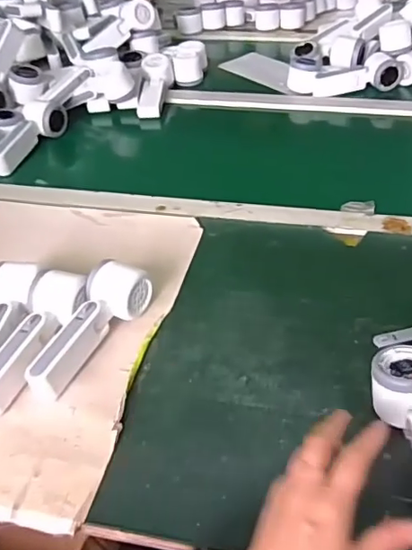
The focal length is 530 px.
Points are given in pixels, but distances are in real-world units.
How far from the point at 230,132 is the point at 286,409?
855 millimetres

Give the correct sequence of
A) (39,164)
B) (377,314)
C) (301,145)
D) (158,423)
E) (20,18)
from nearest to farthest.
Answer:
1. (158,423)
2. (377,314)
3. (39,164)
4. (20,18)
5. (301,145)

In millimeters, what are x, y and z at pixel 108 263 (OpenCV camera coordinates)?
(-107, -13, 594)

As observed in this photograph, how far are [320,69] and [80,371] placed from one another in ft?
2.406

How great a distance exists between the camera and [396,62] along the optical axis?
0.952 m

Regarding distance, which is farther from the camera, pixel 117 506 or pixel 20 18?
pixel 20 18

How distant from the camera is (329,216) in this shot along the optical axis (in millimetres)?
696

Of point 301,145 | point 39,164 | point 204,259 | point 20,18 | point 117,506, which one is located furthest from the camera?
point 301,145

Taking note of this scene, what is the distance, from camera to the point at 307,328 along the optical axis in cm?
56.7

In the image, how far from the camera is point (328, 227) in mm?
685

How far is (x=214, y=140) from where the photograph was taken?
1223mm

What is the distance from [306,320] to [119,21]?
780mm

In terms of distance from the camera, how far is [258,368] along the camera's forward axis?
1.780 ft

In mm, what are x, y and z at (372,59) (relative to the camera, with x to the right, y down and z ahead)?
(319, -414, 975)

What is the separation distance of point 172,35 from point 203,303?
0.850m

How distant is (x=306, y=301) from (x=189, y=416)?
7.27 inches

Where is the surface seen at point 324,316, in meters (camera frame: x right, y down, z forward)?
(0.131, 0.046, 0.575)

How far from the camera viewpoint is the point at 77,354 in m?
0.548

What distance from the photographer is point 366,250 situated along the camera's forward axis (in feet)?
2.105

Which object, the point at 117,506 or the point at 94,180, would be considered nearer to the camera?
the point at 117,506

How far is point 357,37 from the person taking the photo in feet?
3.151

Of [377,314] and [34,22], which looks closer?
[377,314]

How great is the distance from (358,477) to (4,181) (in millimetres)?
732
